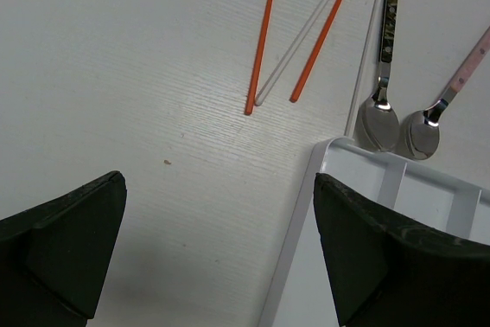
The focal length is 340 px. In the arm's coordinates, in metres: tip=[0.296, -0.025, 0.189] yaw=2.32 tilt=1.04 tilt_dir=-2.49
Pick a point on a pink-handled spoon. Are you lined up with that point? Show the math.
Pink-handled spoon: at (457, 86)
Spot straight below the gripper: (196, 186)
Gap right in the picture ≈ 0.276 m
Gap up in the picture ≈ 0.106 m
Picture right, in the arm's axes = (cos(yaw), sin(yaw)) = (cos(2.32), sin(2.32)) = (-0.681, 0.732)
Picture up, in the arm's axes = (-sin(yaw), cos(yaw)) = (-0.732, -0.681)
Move = gap right * picture right + gap up * picture up = 0.276 * (-0.681, 0.732) + 0.106 * (-0.732, -0.681) = (-0.266, 0.130) m
Goal = tip + move = (0.296, -0.025) + (-0.266, 0.130) = (0.030, 0.105) m
Distance to move = sqrt((-0.266)^2 + 0.130^2) = 0.296 m
Lined up (within 0.02 m)? 0.296 >= 0.02, so no
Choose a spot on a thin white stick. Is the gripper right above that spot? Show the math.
Thin white stick: at (306, 27)
Spot straight below the gripper: (196, 186)
Gap right in the picture ≈ 0.111 m
Gap up in the picture ≈ 0.165 m
Picture right, in the arm's axes = (cos(yaw), sin(yaw)) = (cos(2.32), sin(2.32)) = (-0.681, 0.732)
Picture up, in the arm's axes = (-sin(yaw), cos(yaw)) = (-0.732, -0.681)
Move = gap right * picture right + gap up * picture up = 0.111 * (-0.681, 0.732) + 0.165 * (-0.732, -0.681) = (-0.196, -0.031) m
Goal = tip + move = (0.296, -0.025) + (-0.196, -0.031) = (0.100, -0.056) m
Distance to move = sqrt((-0.196)^2 + (-0.031)^2) = 0.198 m
Lined up (within 0.02 m)? 0.198 >= 0.02, so no
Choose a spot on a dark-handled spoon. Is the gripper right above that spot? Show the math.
Dark-handled spoon: at (384, 60)
Spot straight below the gripper: (196, 186)
Gap right in the picture ≈ 0.192 m
Gap up in the picture ≈ 0.130 m
Picture right, in the arm's axes = (cos(yaw), sin(yaw)) = (cos(2.32), sin(2.32)) = (-0.681, 0.732)
Picture up, in the arm's axes = (-sin(yaw), cos(yaw)) = (-0.732, -0.681)
Move = gap right * picture right + gap up * picture up = 0.192 * (-0.681, 0.732) + 0.130 * (-0.732, -0.681) = (-0.226, 0.052) m
Goal = tip + move = (0.296, -0.025) + (-0.226, 0.052) = (0.070, 0.027) m
Distance to move = sqrt((-0.226)^2 + 0.052^2) = 0.232 m
Lined up (within 0.02 m)? 0.232 >= 0.02, so no
